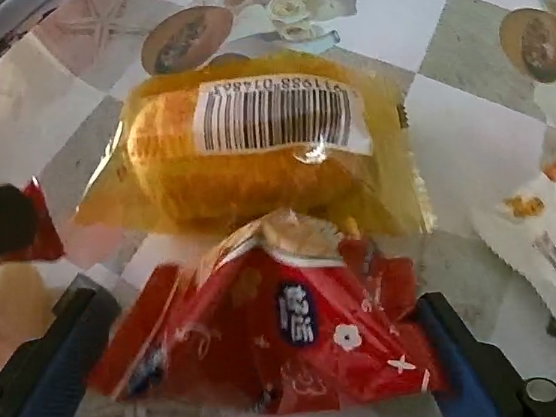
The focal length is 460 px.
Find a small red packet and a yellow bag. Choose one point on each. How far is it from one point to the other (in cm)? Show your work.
Small red packet: pixel (290, 315), depth ≈ 9.7 cm
Yellow bag: pixel (211, 149), depth ≈ 12.9 cm
Difference across the image ≈ 4.2 cm
Depth difference = 12.9 − 9.7 = 3.2 cm
Distance = √(difference across the image² + depth difference²) = √(4.2² + 3.2²) = 5.3 cm
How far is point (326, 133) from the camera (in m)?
0.12
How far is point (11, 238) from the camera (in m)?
0.11
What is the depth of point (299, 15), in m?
0.21
